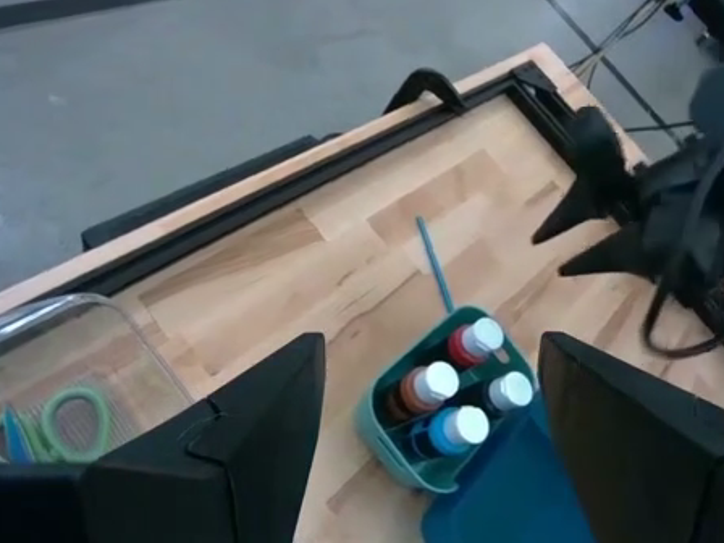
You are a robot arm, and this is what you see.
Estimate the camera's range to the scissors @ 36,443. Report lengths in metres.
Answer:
around 0.336 meters
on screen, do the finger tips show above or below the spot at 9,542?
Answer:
above
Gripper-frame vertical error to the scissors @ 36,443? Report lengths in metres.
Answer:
down 0.171 meters
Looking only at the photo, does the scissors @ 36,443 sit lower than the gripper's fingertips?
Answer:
yes
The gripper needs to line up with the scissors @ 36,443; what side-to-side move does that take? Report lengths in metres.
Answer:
left 0.239 meters
